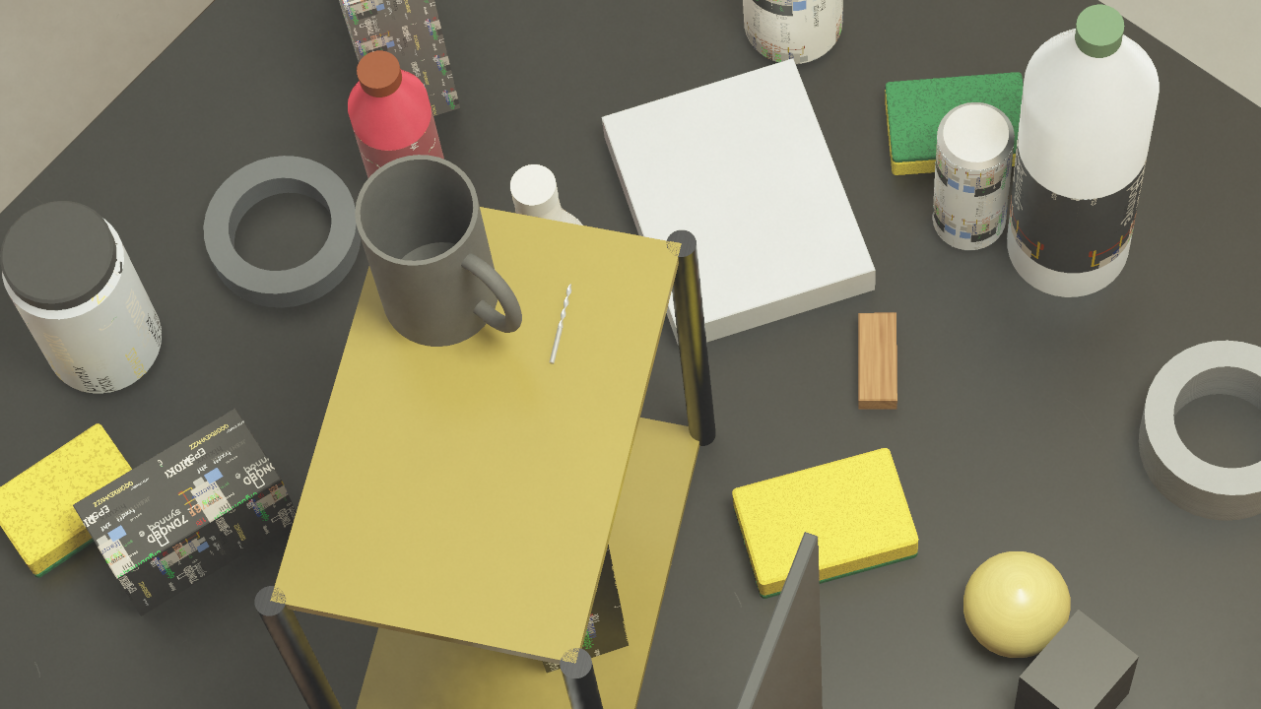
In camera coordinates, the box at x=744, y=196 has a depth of 2.21 meters.
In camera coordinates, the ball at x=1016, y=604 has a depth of 2.04 meters.
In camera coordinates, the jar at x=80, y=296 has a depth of 2.08 meters.
